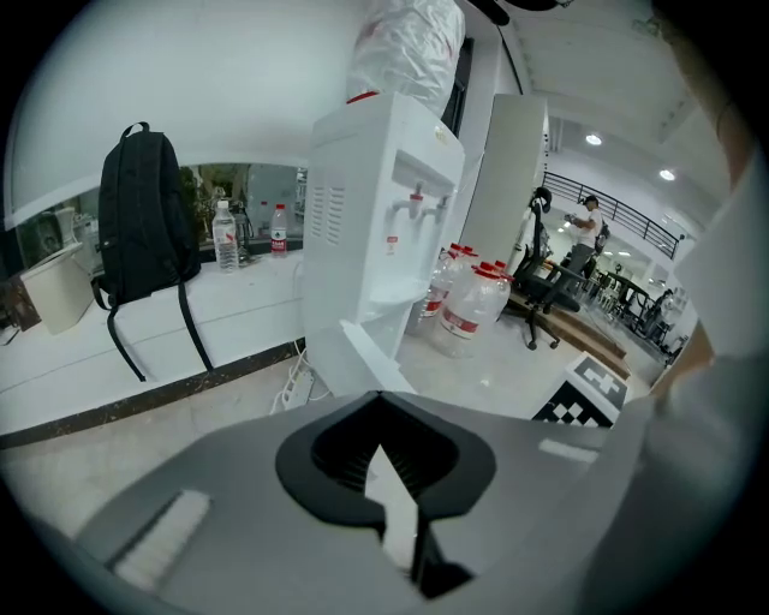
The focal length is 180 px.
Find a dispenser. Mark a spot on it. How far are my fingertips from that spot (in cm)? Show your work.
Where the fingertips would meet: pixel (392, 386), depth ≈ 11.0 cm
Dispenser: pixel (386, 203), depth ≈ 28.5 cm
Ahead = object depth − fingertip depth = 28.5 − 11.0 = 17.5 cm
Right of the fingertips ≈ 0.3 cm
Down from the fingertips ≈ -22.4 cm
Distance = √(ahead² + right² + down²) = √(17.5² + 0.3² + (-22.4)²) = 28.4 cm
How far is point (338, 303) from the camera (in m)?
0.420
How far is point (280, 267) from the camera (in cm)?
60.4
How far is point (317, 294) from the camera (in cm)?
48.2
